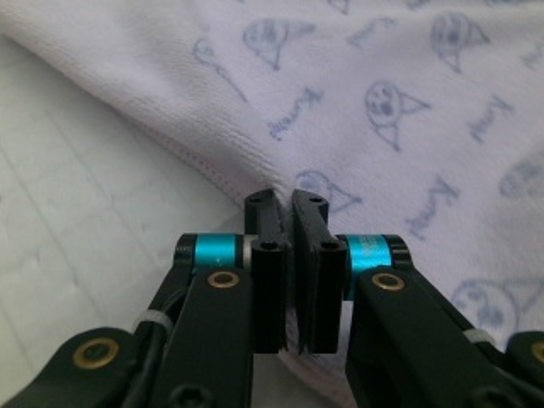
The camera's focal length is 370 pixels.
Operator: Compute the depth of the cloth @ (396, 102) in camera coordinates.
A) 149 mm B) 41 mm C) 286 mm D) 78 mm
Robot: A)
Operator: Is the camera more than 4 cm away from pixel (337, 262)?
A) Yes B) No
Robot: A)
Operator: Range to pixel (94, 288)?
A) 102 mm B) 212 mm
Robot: A)
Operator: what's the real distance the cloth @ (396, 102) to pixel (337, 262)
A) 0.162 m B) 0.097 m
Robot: B)
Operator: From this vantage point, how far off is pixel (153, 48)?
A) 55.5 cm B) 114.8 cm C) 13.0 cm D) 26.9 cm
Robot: C)
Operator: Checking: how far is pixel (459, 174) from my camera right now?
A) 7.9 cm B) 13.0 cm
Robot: B)
